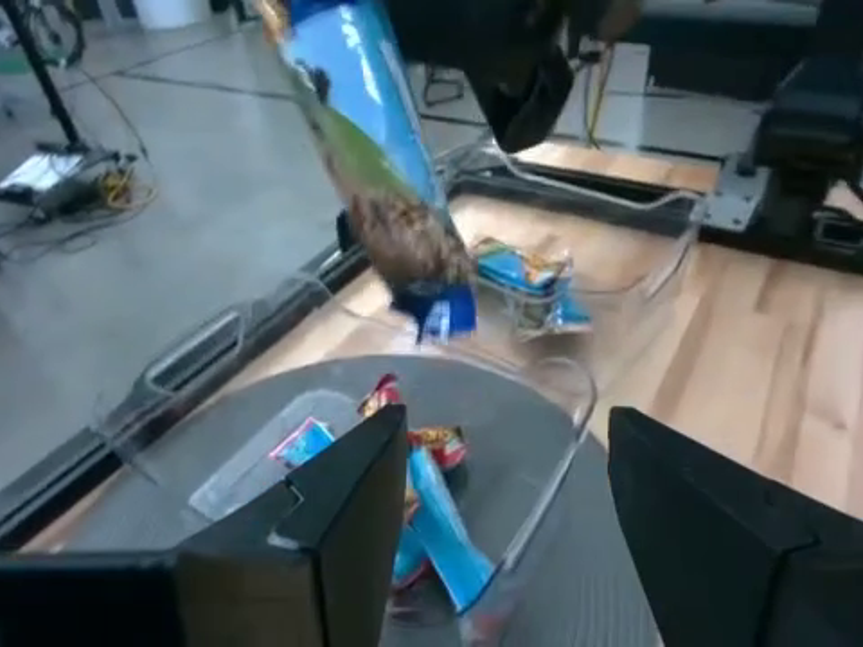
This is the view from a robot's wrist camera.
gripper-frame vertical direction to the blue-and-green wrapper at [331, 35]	Up.
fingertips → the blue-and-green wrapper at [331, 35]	0.119 m.
